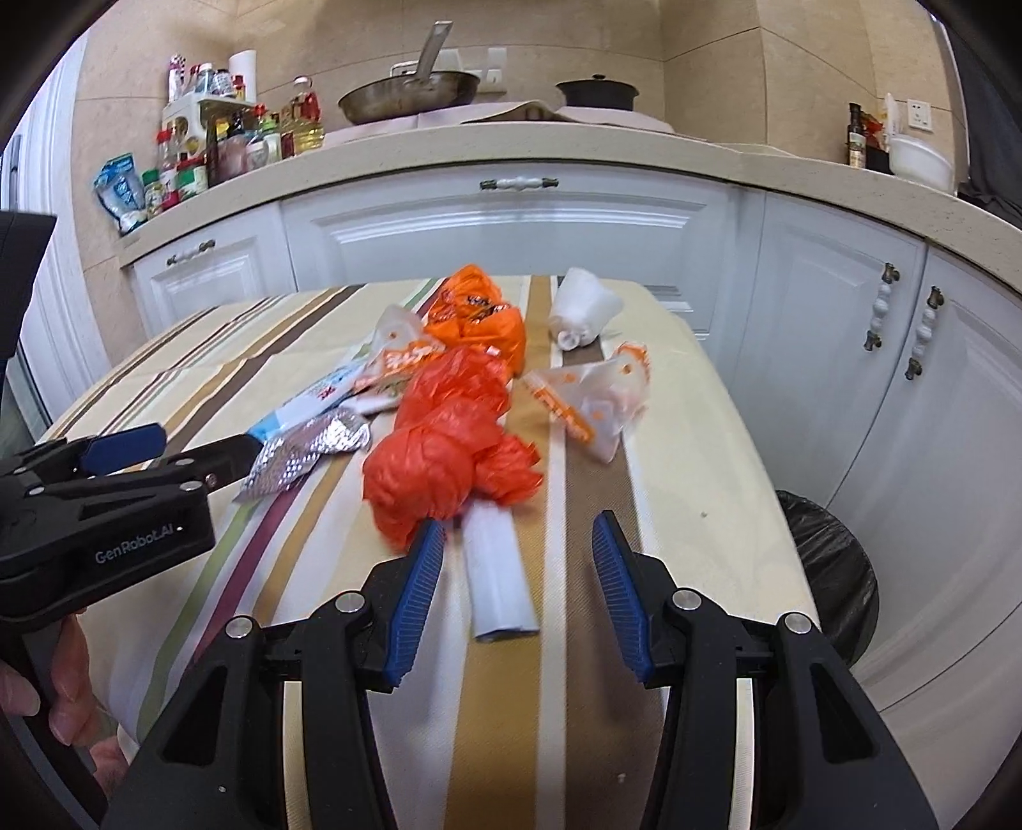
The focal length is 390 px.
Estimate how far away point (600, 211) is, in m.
0.564
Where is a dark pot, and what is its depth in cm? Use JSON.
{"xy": [612, 99], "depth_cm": 61.6}
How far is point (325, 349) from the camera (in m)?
0.310
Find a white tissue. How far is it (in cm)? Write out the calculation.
Position in the image: (583, 304)
Endpoints: (557, 293), (600, 332)
Size in pixels = sqrt((600 - 557)**2 + (332 - 293)**2) = 58 px
Physical size ~ 4.3 cm
Depth = focal length * physical size / size in pixels = 390 * 4.3 / 58 = 28.9 cm
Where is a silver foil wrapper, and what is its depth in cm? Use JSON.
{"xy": [289, 456], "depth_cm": 16.8}
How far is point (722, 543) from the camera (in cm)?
14.1
